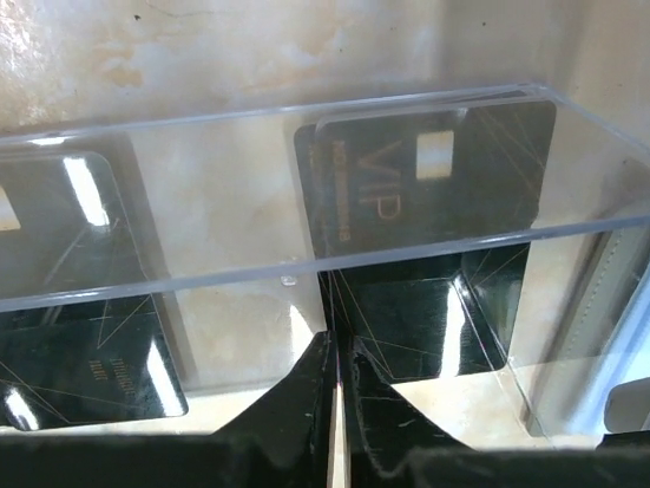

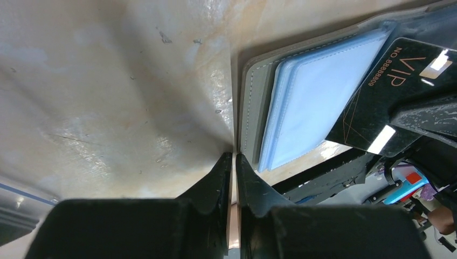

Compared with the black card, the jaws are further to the left in the image.
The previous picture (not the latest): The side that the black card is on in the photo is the left.
